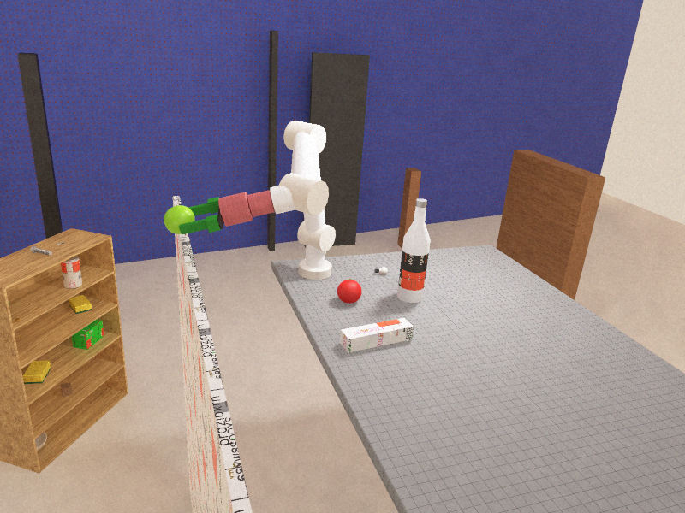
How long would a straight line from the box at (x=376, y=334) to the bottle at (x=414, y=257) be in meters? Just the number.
0.30
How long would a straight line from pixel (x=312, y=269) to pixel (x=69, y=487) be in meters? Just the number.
1.30
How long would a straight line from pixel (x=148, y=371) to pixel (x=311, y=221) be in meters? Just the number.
1.58
